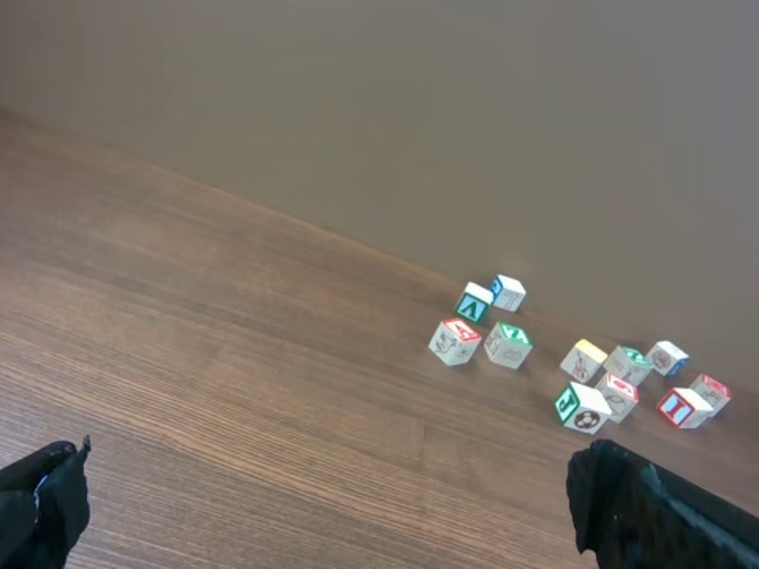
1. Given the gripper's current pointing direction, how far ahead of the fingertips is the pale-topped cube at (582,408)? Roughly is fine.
around 0.28 meters
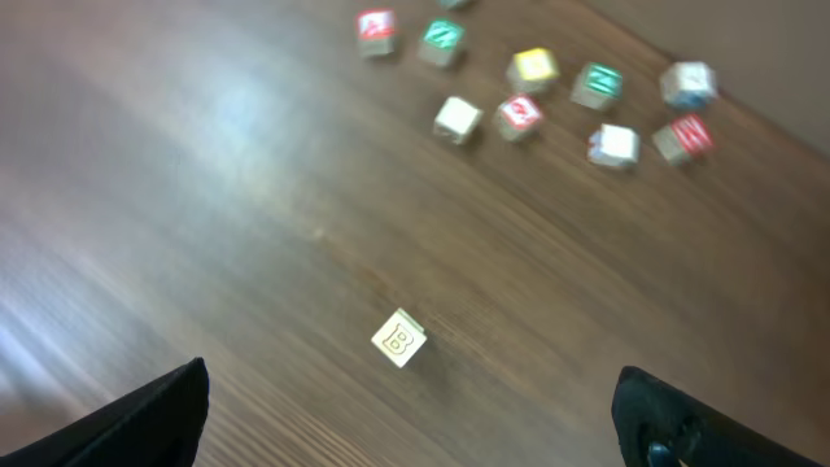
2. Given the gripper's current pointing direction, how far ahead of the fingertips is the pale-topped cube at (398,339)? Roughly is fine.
around 0.24 meters
